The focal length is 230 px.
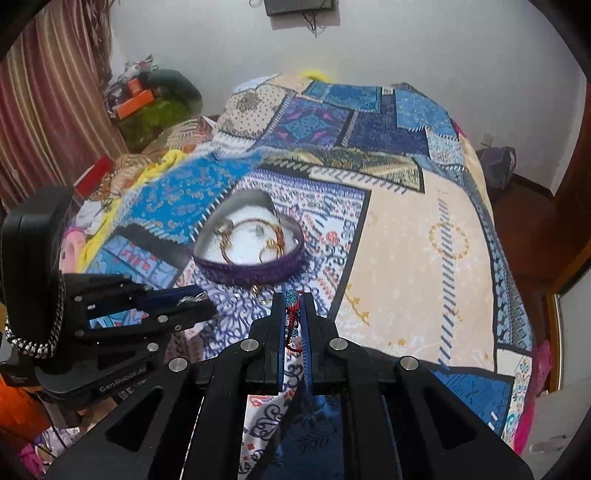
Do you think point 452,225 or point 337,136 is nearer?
point 452,225

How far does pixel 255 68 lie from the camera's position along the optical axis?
1176 mm

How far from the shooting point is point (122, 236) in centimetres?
26.1

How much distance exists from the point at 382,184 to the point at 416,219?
68mm

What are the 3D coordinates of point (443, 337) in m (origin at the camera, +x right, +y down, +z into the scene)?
(0.129, 0.077, 0.146)

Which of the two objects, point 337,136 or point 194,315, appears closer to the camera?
point 194,315

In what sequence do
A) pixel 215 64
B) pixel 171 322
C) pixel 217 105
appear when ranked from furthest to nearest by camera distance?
pixel 217 105 > pixel 215 64 > pixel 171 322

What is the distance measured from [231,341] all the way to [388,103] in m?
0.727

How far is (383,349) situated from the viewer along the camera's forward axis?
0.493ft

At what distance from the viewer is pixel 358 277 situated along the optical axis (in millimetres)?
199

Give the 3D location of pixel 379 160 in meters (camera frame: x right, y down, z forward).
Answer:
(0.143, -0.132, 0.321)

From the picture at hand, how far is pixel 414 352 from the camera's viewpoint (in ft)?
0.469

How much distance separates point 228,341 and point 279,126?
0.536m

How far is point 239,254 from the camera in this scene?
0.203 meters

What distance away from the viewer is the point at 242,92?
0.602 meters

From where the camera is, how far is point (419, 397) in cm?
4.7

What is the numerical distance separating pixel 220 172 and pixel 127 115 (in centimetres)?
147.6

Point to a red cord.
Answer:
[292, 314]
